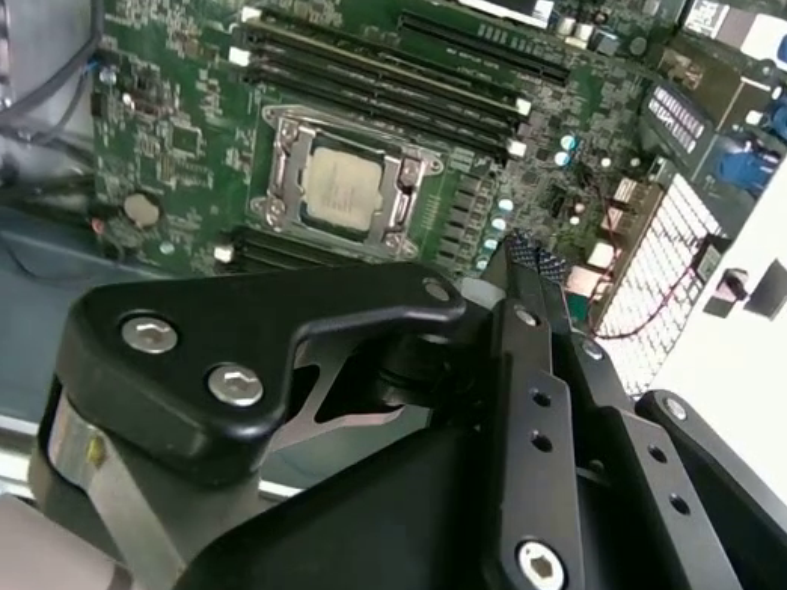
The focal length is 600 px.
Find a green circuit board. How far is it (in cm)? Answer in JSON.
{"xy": [184, 132], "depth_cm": 33.3}
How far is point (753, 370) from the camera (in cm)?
43.1
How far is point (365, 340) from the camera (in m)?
0.099
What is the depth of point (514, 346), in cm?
10.7
